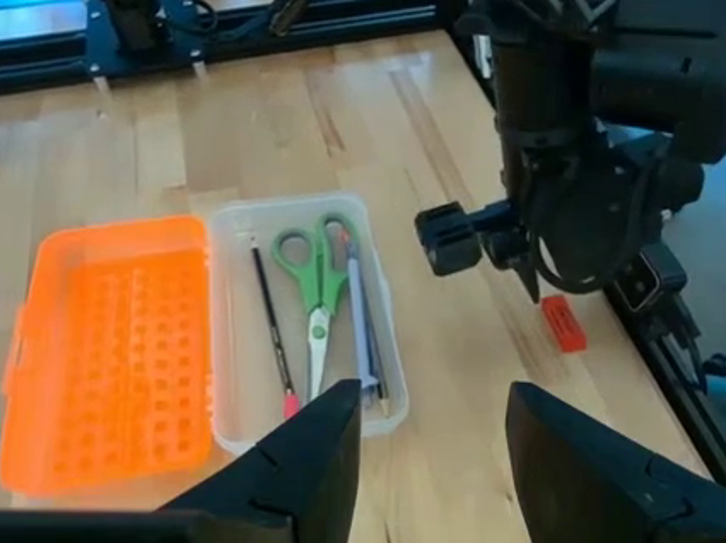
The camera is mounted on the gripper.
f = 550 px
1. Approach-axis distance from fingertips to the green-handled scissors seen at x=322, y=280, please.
33.7 cm
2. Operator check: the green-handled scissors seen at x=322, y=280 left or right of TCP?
left
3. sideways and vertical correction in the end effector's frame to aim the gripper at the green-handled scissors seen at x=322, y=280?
left by 6.4 cm; down by 7.4 cm
